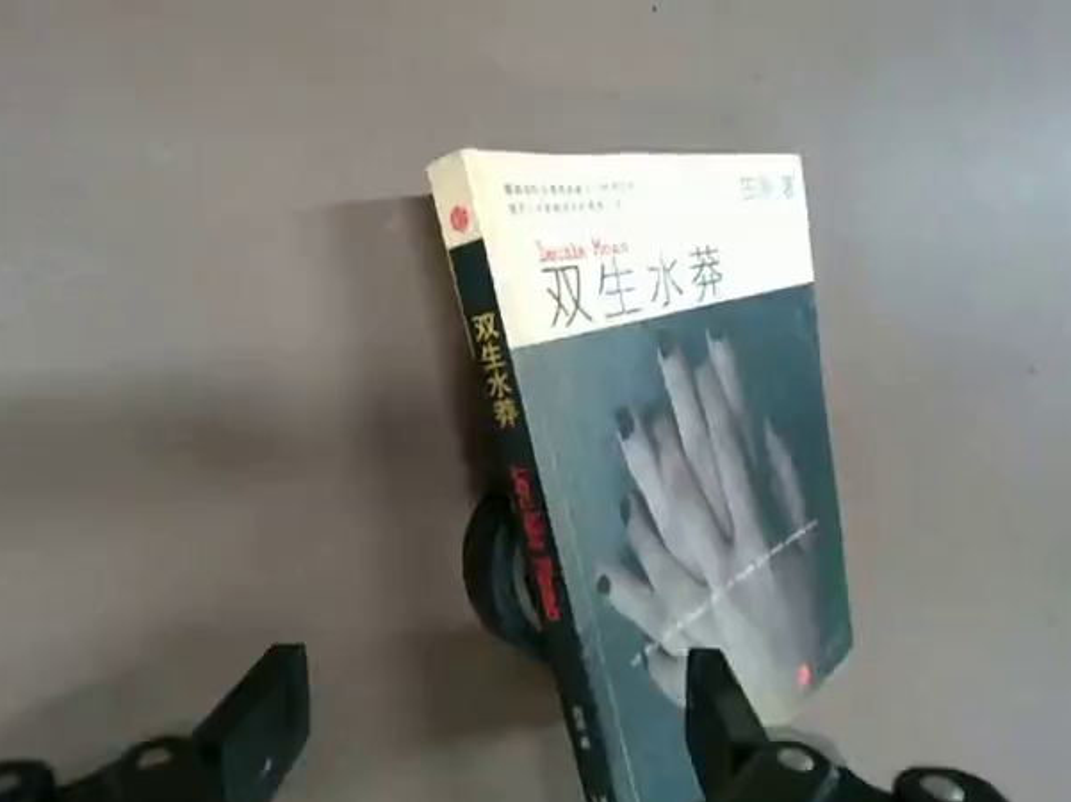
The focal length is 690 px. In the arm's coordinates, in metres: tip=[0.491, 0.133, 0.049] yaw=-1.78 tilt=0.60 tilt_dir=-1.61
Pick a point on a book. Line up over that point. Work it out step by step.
Book: pixel (669, 448)
Where the gripper would land: (412, 609)
Offset right in the image: about 0.077 m
Offset up in the image: about 0.045 m
Image right, in the arm's axes = (cos(yaw), sin(yaw)) = (cos(-1.78), sin(-1.78)) = (-0.208, -0.978)
Image up, in the arm's axes = (-sin(yaw), cos(yaw)) = (0.978, -0.208)
Move = offset right * image right + offset up * image up = 0.077 * (-0.208, -0.978) + 0.045 * (0.978, -0.208) = (0.028, -0.085) m
New position = tip + move = (0.491, 0.133) + (0.028, -0.085) = (0.519, 0.048) m
Length of the move = sqrt(0.028^2 + (-0.085)^2) = 0.089 m
Lined up already (within 0.02 m)? 0.089 >= 0.02, so no
